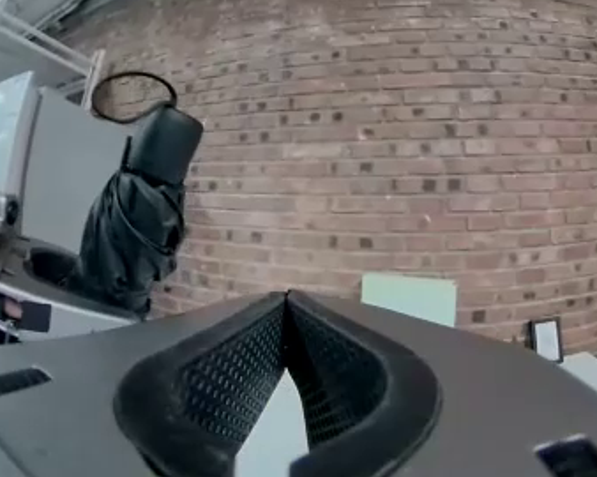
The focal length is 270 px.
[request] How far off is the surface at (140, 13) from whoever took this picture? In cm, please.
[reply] 98.3 cm.
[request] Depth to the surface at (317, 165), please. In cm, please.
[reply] 84.3 cm.
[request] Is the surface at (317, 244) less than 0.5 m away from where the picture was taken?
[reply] No.
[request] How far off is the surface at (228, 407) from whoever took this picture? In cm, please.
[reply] 8.6 cm.
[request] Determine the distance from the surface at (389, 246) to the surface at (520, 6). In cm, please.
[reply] 104.9 cm.
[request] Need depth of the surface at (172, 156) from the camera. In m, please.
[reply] 0.151 m.
